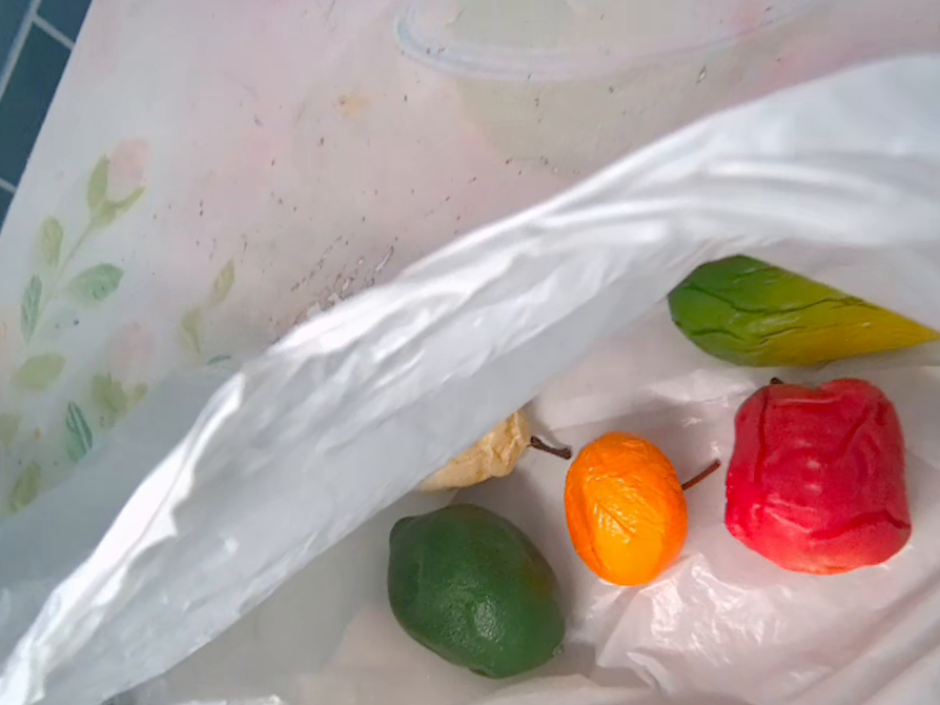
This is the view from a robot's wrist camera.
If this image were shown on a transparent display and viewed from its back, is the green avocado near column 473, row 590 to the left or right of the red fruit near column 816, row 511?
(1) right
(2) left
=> 1
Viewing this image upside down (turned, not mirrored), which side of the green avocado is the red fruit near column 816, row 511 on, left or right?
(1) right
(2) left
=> 2
